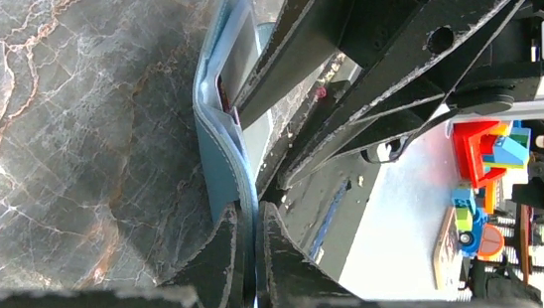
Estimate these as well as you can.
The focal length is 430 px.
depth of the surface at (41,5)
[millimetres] 157
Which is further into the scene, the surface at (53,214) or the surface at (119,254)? surface at (119,254)
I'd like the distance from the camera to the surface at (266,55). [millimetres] 172
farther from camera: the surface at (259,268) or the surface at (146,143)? surface at (146,143)
